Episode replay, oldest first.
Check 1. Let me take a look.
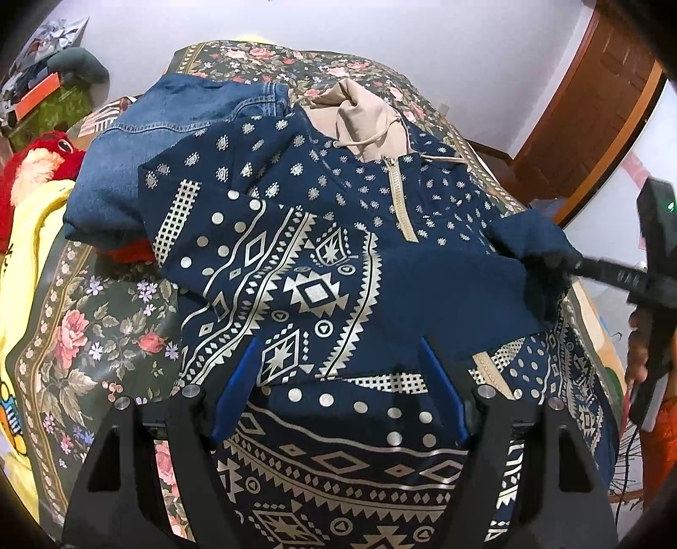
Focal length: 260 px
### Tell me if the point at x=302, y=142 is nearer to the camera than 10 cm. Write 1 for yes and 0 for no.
0

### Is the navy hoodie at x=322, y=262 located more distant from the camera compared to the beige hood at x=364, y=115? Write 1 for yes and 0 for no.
0

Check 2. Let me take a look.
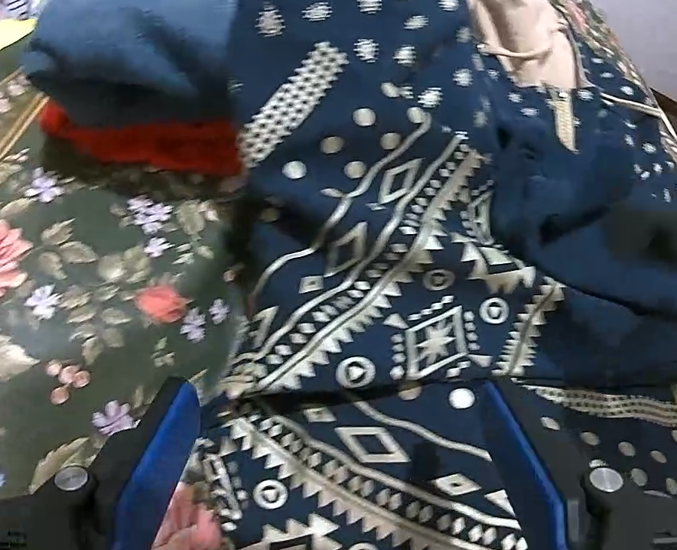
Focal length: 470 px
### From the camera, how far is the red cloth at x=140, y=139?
25 cm

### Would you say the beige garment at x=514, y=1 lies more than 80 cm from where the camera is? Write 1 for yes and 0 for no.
0

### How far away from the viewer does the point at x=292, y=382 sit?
17 cm

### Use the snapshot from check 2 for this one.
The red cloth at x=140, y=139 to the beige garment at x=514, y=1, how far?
30 cm

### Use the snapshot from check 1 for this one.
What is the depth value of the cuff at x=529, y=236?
23 cm

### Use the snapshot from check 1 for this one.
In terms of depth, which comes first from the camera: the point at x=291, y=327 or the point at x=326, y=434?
the point at x=326, y=434

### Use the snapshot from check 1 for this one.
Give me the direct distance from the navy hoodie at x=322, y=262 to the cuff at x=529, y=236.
23 cm

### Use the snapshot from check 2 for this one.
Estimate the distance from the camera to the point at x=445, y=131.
22 cm

